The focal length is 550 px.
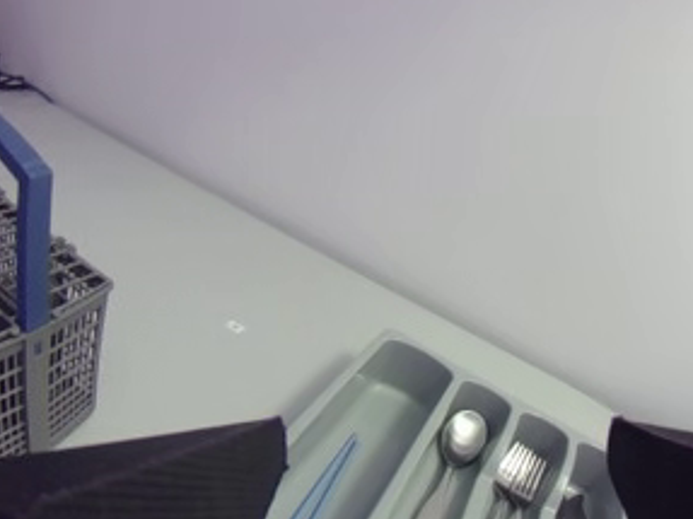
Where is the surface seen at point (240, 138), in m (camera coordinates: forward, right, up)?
(0.813, -0.165, 0.182)

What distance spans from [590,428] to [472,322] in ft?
0.737

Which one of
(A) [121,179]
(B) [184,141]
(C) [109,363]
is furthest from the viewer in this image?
(B) [184,141]

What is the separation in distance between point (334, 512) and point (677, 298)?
1.764 ft

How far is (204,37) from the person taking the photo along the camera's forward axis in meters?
0.792

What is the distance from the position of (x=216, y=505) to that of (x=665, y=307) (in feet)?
2.370

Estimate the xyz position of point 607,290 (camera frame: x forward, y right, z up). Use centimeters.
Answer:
(67.1, 34.5, -4.0)

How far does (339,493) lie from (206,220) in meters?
0.462

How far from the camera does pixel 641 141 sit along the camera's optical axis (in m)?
0.606

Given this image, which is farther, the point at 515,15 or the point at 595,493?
the point at 515,15

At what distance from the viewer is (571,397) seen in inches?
26.49

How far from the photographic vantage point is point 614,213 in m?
0.642

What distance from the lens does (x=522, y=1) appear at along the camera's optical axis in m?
0.615

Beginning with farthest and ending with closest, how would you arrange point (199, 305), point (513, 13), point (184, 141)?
point (184, 141) > point (513, 13) > point (199, 305)

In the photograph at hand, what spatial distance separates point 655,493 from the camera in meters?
0.073

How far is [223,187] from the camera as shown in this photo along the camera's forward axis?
845mm

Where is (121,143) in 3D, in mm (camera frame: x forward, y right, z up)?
(890, -397, 201)

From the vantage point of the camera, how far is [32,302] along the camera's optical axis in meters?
0.272

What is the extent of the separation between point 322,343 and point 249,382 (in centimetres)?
11.9

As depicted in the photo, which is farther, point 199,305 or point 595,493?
point 199,305

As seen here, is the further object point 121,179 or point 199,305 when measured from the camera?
point 121,179

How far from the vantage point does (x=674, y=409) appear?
0.673 m

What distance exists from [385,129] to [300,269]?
0.715 feet
